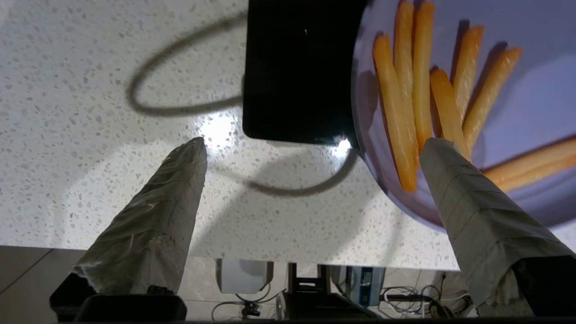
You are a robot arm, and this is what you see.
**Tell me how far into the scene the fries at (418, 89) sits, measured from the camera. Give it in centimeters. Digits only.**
17

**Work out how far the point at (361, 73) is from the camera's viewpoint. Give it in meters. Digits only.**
0.15

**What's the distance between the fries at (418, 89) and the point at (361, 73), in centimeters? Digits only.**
4

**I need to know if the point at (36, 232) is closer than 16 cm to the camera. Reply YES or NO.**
NO

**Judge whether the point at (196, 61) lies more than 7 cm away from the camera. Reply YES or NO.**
YES

